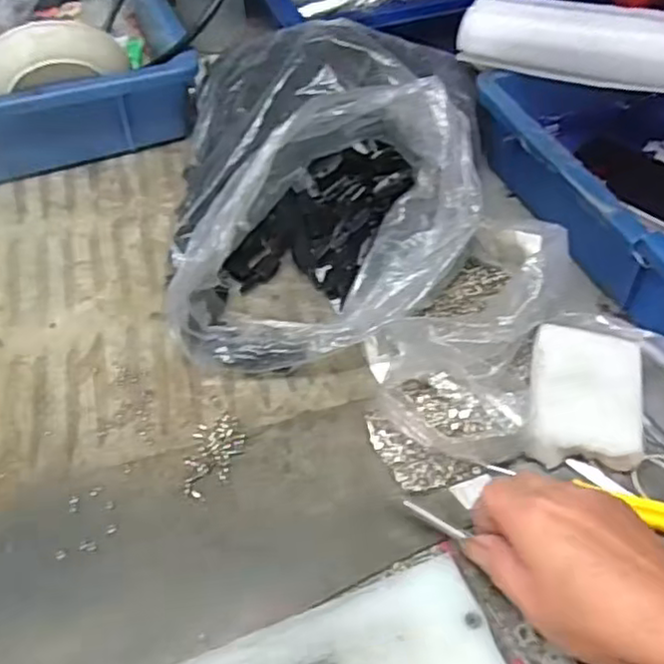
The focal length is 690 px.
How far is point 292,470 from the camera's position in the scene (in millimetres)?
392

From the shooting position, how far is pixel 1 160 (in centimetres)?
52.7

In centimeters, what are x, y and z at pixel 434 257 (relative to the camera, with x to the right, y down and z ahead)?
(6.4, -4.6, 42.6)

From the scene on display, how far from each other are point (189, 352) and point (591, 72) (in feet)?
1.16

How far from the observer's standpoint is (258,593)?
13.52 inches

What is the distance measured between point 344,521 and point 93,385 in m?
0.18

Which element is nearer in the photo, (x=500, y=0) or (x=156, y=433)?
(x=156, y=433)

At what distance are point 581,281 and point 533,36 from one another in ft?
0.61

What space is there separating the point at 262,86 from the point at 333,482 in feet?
0.96

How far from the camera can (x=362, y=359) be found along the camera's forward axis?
44.0 centimetres

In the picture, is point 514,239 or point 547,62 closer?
point 514,239

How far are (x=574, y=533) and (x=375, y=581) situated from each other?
0.350ft

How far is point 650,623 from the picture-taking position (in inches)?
10.48

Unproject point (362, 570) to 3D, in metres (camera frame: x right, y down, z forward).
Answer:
(0.016, 0.122, 0.351)

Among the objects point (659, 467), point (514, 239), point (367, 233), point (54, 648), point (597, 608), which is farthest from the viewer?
point (367, 233)

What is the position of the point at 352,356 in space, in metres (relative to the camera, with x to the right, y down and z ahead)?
(0.013, 0.016, 0.442)

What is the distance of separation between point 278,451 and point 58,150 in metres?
0.32

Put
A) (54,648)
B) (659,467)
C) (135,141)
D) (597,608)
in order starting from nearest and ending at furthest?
(597,608), (54,648), (659,467), (135,141)

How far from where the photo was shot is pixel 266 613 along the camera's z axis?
33.6 centimetres

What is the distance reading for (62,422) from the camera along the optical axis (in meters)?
0.41

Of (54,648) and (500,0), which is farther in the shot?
(500,0)

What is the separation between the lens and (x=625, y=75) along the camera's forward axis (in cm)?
49.6

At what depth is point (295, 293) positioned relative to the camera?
1.580ft
